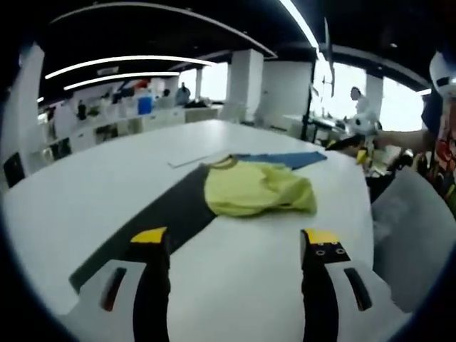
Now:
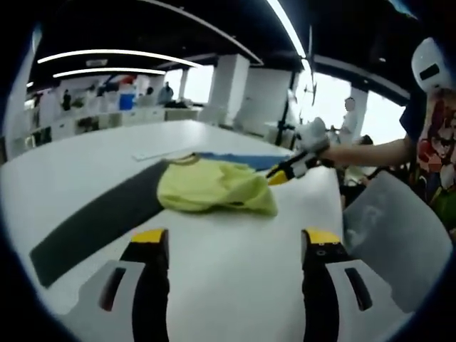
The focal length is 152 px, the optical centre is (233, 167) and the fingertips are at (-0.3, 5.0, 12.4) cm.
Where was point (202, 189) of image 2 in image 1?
[250, 193]
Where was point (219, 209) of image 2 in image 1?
[269, 211]
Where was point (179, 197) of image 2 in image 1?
[230, 203]
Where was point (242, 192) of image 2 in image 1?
[290, 193]
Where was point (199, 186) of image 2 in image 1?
[246, 190]
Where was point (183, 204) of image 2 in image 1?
[235, 209]
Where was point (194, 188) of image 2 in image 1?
[242, 192]
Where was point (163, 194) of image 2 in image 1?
[212, 201]
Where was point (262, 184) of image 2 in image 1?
[307, 185]
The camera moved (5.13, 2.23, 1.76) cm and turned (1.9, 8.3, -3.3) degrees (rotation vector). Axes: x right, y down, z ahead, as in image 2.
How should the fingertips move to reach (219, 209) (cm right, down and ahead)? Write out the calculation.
Match in image 1: (269, 211)
Lens distortion: too large to triangulate
Depth by eye ≈ 29.2 cm
Right of the camera ≈ -2.8 cm
Down from the camera ≈ 8.3 cm
Offset = (right, down, depth) - fingertips = (-2.8, 8.3, 29.2) - (-0.3, 5.0, 12.4) = (-2.5, 3.3, 16.8) cm
Between the fingers? no
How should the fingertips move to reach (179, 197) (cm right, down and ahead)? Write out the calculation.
Match in image 1: (230, 203)
Lens distortion: too large to triangulate
Depth by eye ≈ 26.8 cm
Right of the camera ≈ -10.1 cm
Down from the camera ≈ 5.7 cm
Offset = (right, down, depth) - fingertips = (-10.1, 5.7, 26.8) - (-0.3, 5.0, 12.4) = (-9.8, 0.7, 14.4) cm
Between the fingers? no
